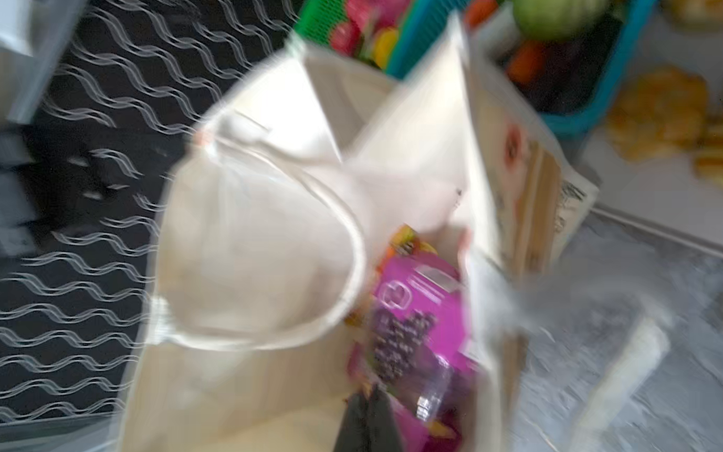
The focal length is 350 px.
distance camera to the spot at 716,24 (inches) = 13.0
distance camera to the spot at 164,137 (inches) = 9.8
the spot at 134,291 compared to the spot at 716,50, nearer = spot at 716,50
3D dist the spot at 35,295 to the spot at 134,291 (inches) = 5.1
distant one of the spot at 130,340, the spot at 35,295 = spot at 130,340
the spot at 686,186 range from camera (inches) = 12.9
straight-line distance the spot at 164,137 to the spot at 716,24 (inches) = 20.0
